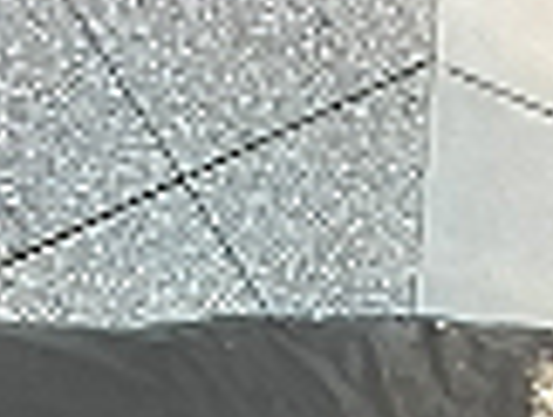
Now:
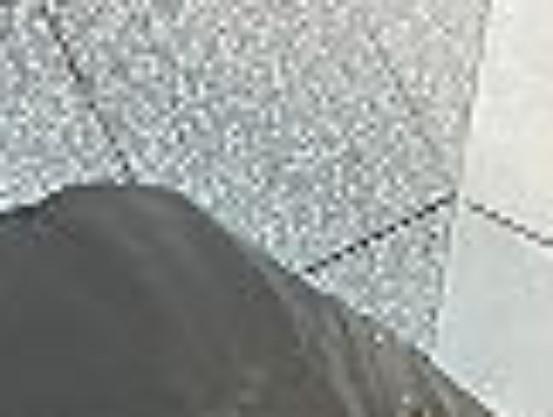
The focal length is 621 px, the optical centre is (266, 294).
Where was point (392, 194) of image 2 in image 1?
[368, 57]
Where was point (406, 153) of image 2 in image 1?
[377, 18]
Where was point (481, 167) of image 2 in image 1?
[457, 33]
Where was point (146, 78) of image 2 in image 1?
out of view
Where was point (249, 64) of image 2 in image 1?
out of view
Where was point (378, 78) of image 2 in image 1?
out of view
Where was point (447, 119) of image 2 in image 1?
out of view
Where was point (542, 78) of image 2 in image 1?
out of view
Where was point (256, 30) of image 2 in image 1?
out of view
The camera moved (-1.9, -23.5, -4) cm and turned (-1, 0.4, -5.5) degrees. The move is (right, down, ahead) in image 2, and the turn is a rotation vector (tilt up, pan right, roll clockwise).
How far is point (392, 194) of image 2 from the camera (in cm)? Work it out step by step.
Same point in image 1: (368, 57)
Lens distortion: small
Without the rotation = (368, 57) rotated by (1, -0.4, 5.5) degrees = (387, 56)
Parallax in y = 56 - 194 = -138 px
Pixels from centre = 56 - 294 = -238 px
Depth = (focal length * move down - pixels from centre * move ahead) / parallax = (621 * (-23.5) - (-238) * (-4)) / (-138) = (-14593.5 - 952) / (-138) = -15545.5 / (-138) = 112.6 cm
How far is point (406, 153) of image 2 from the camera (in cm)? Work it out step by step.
Same point in image 1: (377, 18)
Lens distortion: small
Without the rotation = (377, 18) rotated by (1, -0.4, 5.5) degrees = (400, 17)
Parallax in y = 17 - 153 = -136 px
Pixels from centre = 17 - 294 = -277 px
Depth = (focal length * move down - pixels from centre * move ahead) / parallax = (621 * (-23.5) - (-277) * (-4)) / (-136) = (-14593.5 - 1108) / (-136) = -15701.5 / (-136) = 115.5 cm
